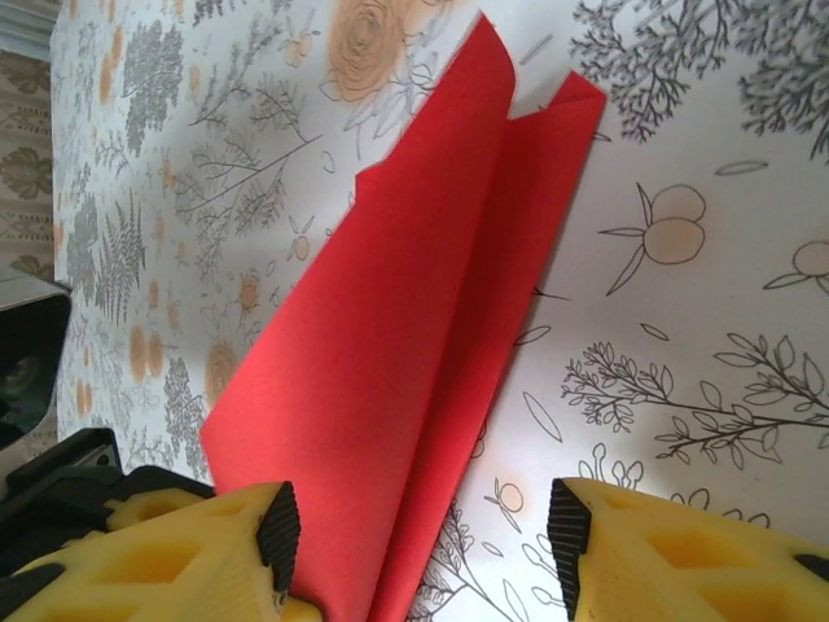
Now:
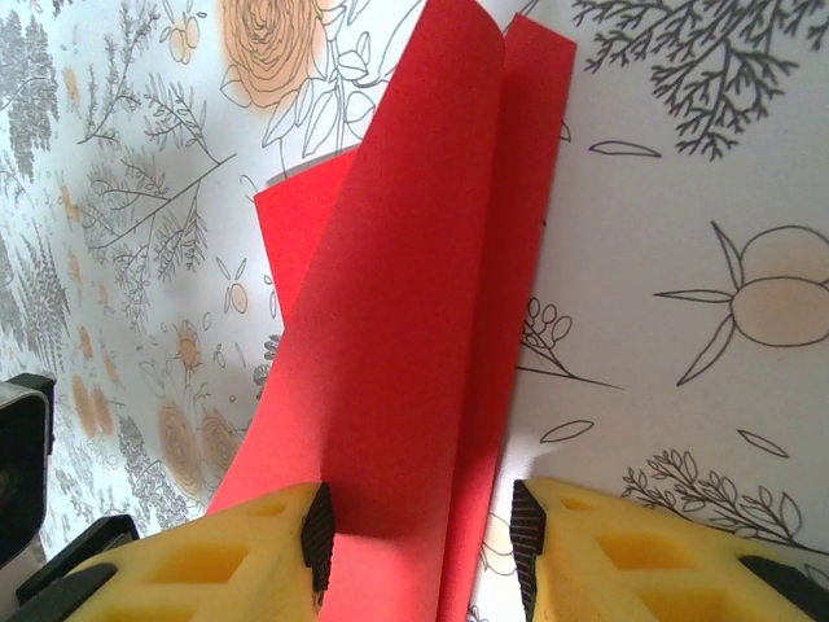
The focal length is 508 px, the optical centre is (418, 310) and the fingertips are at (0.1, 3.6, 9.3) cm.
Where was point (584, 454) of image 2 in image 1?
[542, 351]
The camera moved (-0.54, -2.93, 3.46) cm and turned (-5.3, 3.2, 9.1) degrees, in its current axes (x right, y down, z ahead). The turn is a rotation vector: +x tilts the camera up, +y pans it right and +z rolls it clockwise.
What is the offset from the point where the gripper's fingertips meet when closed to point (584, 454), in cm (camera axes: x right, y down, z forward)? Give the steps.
Match in image 1: (542, 351)
Lens distortion: small
Without the rotation = (542, 351) rotated by (5.3, -3.2, -9.1) degrees = (513, 286)
Disparity in y = 286 − 454 = -168 px
Pixels from centre = 286 − 310 = -24 px
Depth = (focal length × move down − pixels from centre × move ahead) ÷ disparity = (508 × (-2.93) − (-24) × 3.46) ÷ (-168) = (-1488.44 − (-83.04)) ÷ (-168) = -1405.4 ÷ (-168) = 8.4 cm
Right of the camera = (x − centre x) × depth ÷ focal length = (584 − 418) × 8.4 ÷ 508 = 2.7 cm
Down from the camera = (y − centre y) × depth ÷ focal length = (454 − 310) × 8.4 ÷ 508 = 2.4 cm
From the fingertips = (right, down, depth) − fingertips = (2.7, 2.4, 8.4) − (0.1, 3.6, 9.3) = (2.6, -1.2, -0.9) cm
Between the fingers? maybe
